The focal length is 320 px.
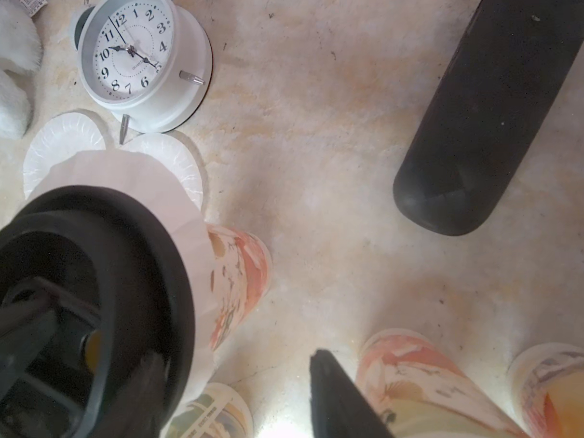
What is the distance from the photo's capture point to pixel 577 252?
0.793 feet

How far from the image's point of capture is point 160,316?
0.10m

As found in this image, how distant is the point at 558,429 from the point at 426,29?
0.24 meters

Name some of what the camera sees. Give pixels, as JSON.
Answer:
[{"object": "milk tea cup", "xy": [238, 273]}]

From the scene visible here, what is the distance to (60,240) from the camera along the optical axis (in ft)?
0.32

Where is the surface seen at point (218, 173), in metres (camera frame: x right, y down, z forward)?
(-0.067, -0.039, 0.283)

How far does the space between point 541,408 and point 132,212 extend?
223 millimetres

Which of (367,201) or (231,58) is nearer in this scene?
(367,201)

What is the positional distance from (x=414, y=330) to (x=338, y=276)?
6.0cm

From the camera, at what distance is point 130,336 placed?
0.290 ft

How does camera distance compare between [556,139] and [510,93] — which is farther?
[556,139]

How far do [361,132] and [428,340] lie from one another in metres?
0.14

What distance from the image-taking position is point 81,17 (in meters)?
0.25

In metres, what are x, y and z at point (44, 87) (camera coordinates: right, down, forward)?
(-0.286, -0.142, 0.322)

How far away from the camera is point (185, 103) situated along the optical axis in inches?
10.79

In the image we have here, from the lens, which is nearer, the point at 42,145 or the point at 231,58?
the point at 231,58

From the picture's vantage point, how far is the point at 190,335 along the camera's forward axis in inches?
3.91

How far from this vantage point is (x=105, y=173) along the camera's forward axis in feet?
0.34
